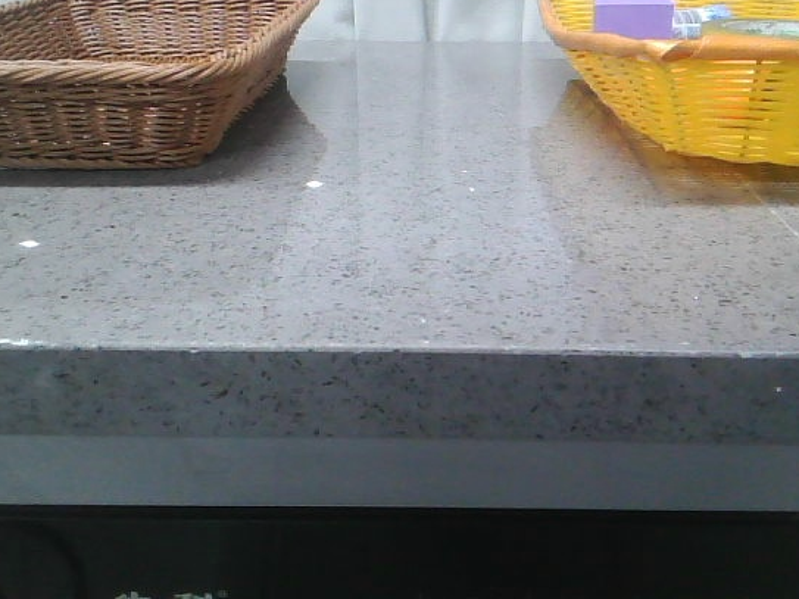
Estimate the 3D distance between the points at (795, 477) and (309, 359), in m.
0.202
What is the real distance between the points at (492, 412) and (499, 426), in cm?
0.7
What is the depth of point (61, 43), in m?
0.627
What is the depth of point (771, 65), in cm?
32.3
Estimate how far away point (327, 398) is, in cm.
25.8
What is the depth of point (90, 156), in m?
0.404
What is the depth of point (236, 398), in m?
0.259
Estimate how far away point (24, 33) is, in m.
0.583
